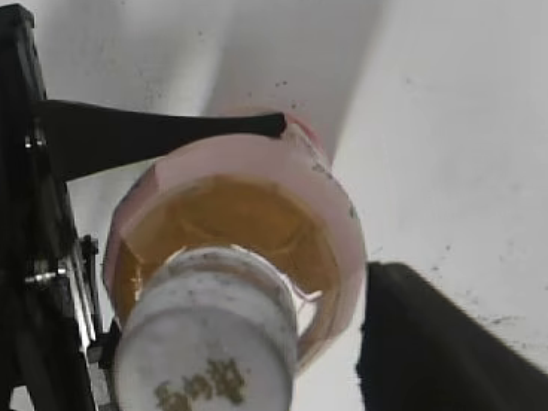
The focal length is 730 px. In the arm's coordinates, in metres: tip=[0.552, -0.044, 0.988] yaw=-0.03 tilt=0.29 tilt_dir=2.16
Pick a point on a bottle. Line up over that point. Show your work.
Bottle: at (233, 268)
Where the gripper would land: (189, 320)
Error right in the image ≈ 0.007 m
Error up in the image ≈ 0.007 m
Image right, in the arm's axes = (cos(yaw), sin(yaw)) = (cos(-0.03), sin(-0.03)) = (1.000, -0.030)
Image up, in the arm's axes = (-sin(yaw), cos(yaw)) = (0.030, 1.000)
Move = error right × image right + error up × image up = 0.007 × (1.000, -0.030) + 0.007 × (0.030, 1.000) = (0.007, 0.007) m
Target = tip + move = (0.552, -0.044) + (0.007, 0.007) = (0.559, -0.037) m
Length of the move = √(0.007² + 0.007²) = 0.010 m
Already lined up (within 0.02 m)? 0.010 < 0.02, so yes
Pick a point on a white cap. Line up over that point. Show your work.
White cap: at (203, 374)
Where the gripper would land: (189, 320)
Error right in the image ≈ 0.003 m
Error up in the image ≈ -0.007 m
Image right, in the arm's axes = (cos(yaw), sin(yaw)) = (cos(-0.03), sin(-0.03)) = (1.000, -0.030)
Image up, in the arm's axes = (-sin(yaw), cos(yaw)) = (0.030, 1.000)
Move = error right × image right + error up × image up = 0.003 × (1.000, -0.030) + (-0.007) × (0.030, 1.000) = (0.003, -0.007) m
Target = tip + move = (0.552, -0.044) + (0.003, -0.007) = (0.555, -0.051) m
Length of the move = √(0.003² + (-0.007)²) = 0.008 m
Already lined up (within 0.02 m)? 0.008 < 0.02, so yes
